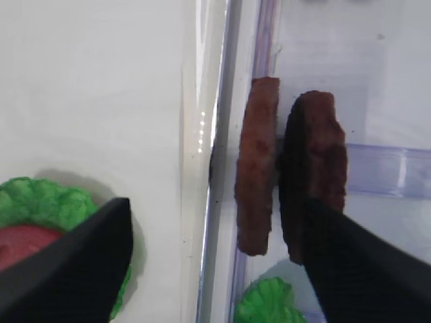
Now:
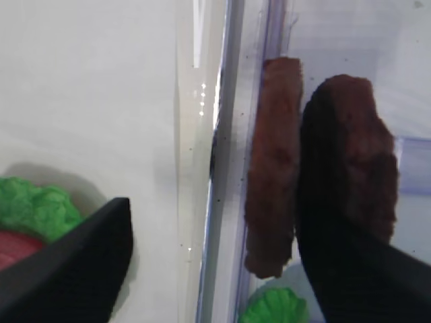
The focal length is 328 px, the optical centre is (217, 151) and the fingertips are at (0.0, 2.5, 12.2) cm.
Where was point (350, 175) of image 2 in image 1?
[312, 162]
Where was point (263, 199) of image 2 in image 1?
[247, 179]
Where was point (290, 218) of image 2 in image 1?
[268, 194]
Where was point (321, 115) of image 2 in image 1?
[296, 122]
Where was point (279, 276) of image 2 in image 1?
[265, 253]
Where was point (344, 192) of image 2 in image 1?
[308, 175]
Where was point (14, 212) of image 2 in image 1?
[42, 210]
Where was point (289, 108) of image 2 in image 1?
[268, 112]
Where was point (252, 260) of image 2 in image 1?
[243, 236]
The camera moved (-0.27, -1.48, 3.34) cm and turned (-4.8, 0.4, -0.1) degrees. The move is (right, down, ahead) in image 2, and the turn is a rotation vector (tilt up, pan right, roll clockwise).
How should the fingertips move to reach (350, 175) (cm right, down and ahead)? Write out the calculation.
Match in image 1: (312, 162)
Lens distortion: small
With the camera's turn undone = (312, 162) rotated by (4.8, -0.4, 0.1) degrees = (310, 135)
Shift in x = 310 − 350 = -40 px
Pixels from centre = 310 − 217 = 93 px
Depth = (focal length × move right − pixels from centre × move ahead) ÷ shift = (328 × (-0.27) − 93 × 3.34) ÷ (-40) = (-88.56 − 310.62) ÷ (-40) = -399.18 ÷ (-40) = 10.0 cm
Right of the camera = (x − centre x) × depth ÷ focal length = (350 − 217) × 10.0 ÷ 328 = 4.1 cm
Down from the camera = (y − centre y) × depth ÷ focal length = (175 − 151) × 10.0 ÷ 328 = 0.7 cm
From the fingertips = (right, down, depth) − fingertips = (4.1, 0.7, 10.0) − (0.0, 2.5, 12.2) = (4.1, -1.8, -2.2) cm
If I closed now, would that point be between the fingertips? no
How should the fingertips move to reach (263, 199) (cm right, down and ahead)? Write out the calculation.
Match in image 1: (247, 179)
Lens distortion: small
With the camera's turn undone = (247, 179) rotated by (4.8, -0.4, 0.1) degrees = (245, 151)
Shift in y = 151 − 199 = -48 px
Pixels from centre = 151 − 151 = 0 px
Depth = (focal length × move down − pixels from centre × move ahead) ÷ shift = (328 × (-1.48) − 0 × 3.34) ÷ (-48) = (-485.44 − 0) ÷ (-48) = -485.44 ÷ (-48) = 10.1 cm
Right of the camera = (x − centre x) × depth ÷ focal length = (263 − 217) × 10.1 ÷ 328 = 1.4 cm
Down from the camera = (y − centre y) × depth ÷ focal length = (199 − 151) × 10.1 ÷ 328 = 1.5 cm
From the fingertips = (right, down, depth) − fingertips = (1.4, 1.5, 10.1) − (0.0, 2.5, 12.2) = (1.4, -1.0, -2.1) cm
If I closed now, would that point be between the fingertips? maybe
